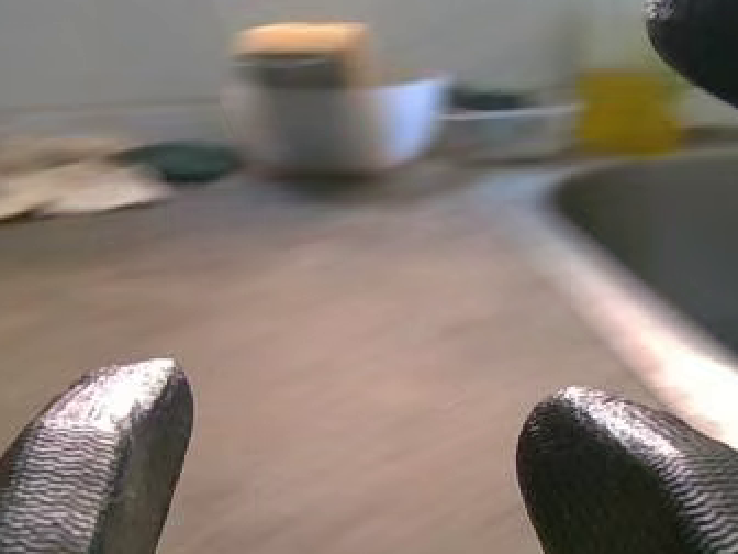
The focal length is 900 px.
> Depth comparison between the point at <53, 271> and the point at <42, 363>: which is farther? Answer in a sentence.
Seen from the camera, of the point at <53, 271> and the point at <42, 363> the further one is the point at <53, 271>.
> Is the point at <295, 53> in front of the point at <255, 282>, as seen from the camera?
No.
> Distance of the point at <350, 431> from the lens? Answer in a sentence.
The point at <350, 431> sits 246 mm from the camera.
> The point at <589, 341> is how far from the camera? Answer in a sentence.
The point at <589, 341> appears at a camera distance of 309 mm.
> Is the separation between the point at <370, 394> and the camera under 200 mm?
No.
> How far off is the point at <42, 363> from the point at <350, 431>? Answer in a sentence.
The distance of the point at <350, 431> from the point at <42, 363> is about 114 mm.
